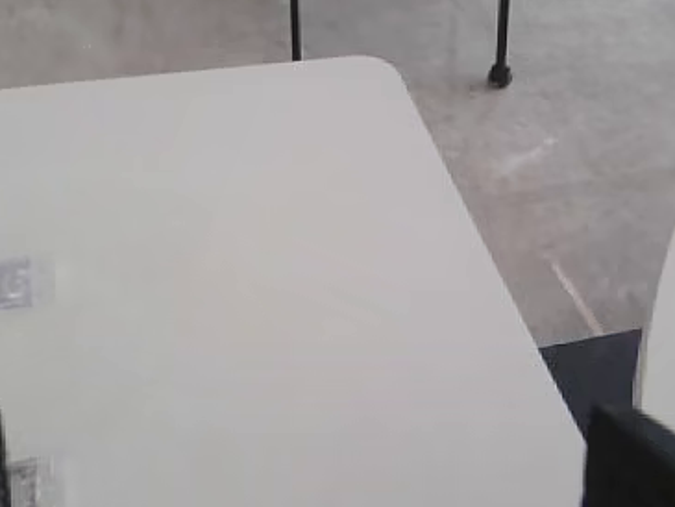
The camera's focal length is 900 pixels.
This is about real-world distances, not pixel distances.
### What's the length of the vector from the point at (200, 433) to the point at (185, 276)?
4.6 inches

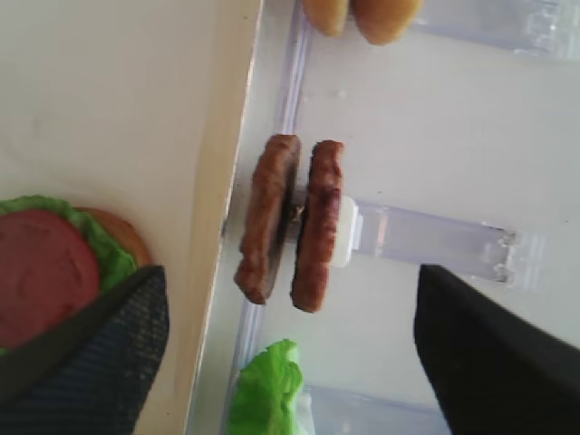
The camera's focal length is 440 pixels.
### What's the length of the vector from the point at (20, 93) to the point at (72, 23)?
2.2 inches

